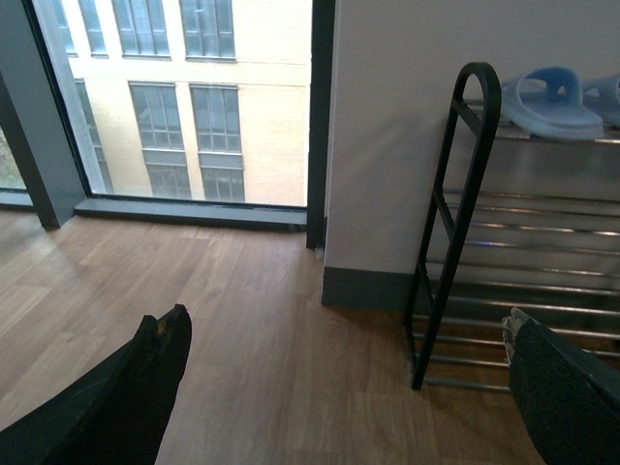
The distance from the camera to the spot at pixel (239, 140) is 116.3cm.
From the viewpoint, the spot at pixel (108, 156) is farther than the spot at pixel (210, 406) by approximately 55.6cm.
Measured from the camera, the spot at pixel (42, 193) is 115.6cm away.
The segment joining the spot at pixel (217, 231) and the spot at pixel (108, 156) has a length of 43.5cm.
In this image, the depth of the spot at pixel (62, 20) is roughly 104.6cm.
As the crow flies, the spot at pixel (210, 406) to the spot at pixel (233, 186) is 73.1cm.
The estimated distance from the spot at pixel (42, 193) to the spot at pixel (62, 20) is 48.9cm.
